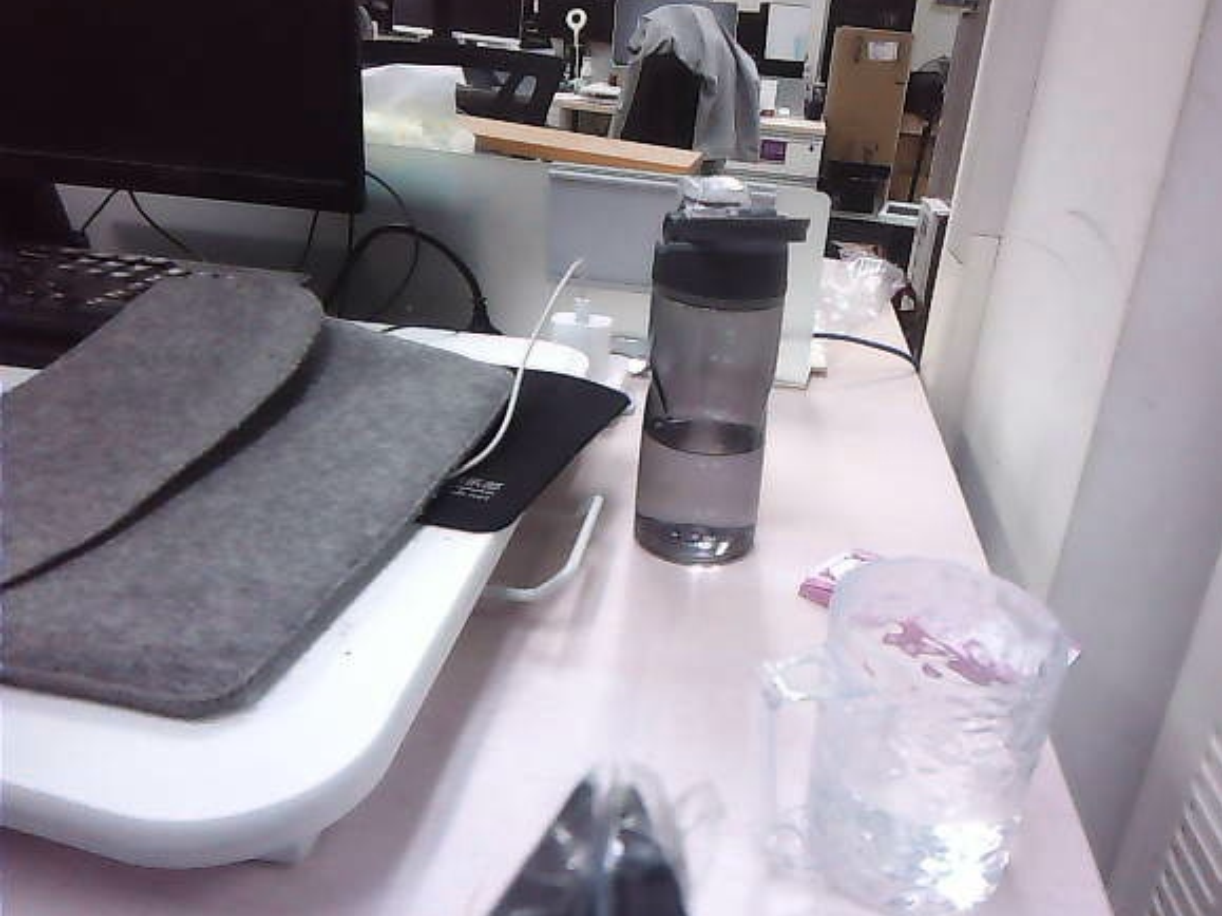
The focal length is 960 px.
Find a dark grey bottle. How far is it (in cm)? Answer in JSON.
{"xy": [708, 391], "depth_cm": 49.5}
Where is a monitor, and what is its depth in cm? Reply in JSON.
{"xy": [180, 51], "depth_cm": 55.2}
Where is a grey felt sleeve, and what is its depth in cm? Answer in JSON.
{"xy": [193, 473], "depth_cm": 42.0}
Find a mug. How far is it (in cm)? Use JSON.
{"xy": [929, 750], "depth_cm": 29.8}
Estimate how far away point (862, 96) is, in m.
3.782
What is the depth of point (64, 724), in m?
0.292
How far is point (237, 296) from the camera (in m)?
0.524
